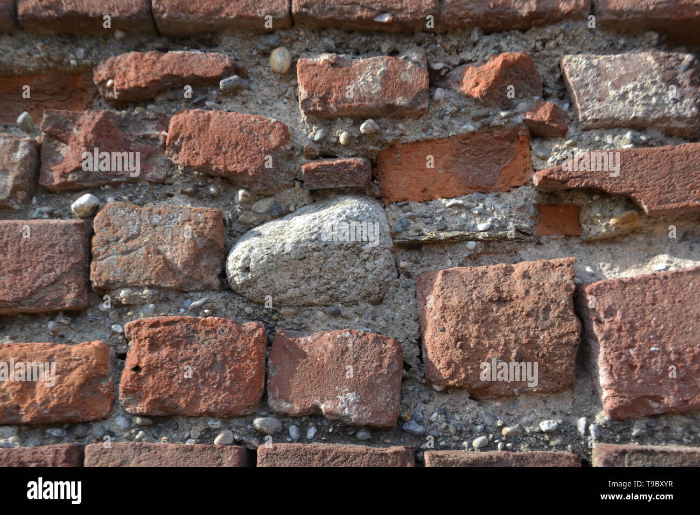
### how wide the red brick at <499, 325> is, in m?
0.130 m.

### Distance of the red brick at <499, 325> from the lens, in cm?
61.2 cm.

